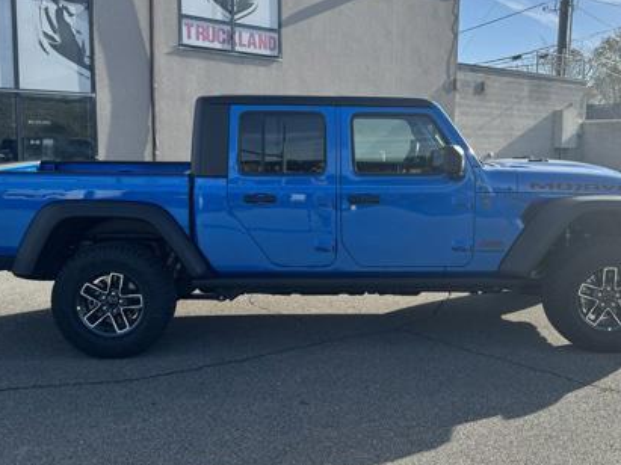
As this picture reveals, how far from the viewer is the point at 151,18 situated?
41.1 feet

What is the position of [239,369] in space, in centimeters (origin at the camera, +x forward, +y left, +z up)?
(448, 50, -96)

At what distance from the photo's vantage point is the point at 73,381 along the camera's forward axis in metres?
4.30

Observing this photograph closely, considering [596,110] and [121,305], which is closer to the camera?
[121,305]

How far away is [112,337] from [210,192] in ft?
4.19

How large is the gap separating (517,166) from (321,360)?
84.4 inches

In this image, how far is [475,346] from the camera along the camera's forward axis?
4.93m

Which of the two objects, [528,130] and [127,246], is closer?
[127,246]

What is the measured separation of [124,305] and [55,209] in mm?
852

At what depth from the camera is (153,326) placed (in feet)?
15.3

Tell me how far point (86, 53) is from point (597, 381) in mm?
11016

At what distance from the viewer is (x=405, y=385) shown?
164 inches

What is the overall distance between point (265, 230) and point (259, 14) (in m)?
11.0

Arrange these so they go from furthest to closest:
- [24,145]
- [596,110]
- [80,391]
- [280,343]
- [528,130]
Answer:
[596,110] > [528,130] > [24,145] > [280,343] > [80,391]

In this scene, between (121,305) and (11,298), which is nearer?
(121,305)

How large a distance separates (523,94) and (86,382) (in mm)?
22603

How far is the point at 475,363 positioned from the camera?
15.0 feet

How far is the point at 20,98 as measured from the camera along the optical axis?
1150 cm

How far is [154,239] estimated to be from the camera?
4.84m

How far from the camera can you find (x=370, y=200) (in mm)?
4611

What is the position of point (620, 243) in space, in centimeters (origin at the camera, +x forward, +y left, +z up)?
(466, -233, -8)

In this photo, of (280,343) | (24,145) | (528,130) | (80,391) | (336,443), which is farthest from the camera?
(528,130)

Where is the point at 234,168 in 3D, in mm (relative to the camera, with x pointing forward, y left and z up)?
(4643, 554, 475)
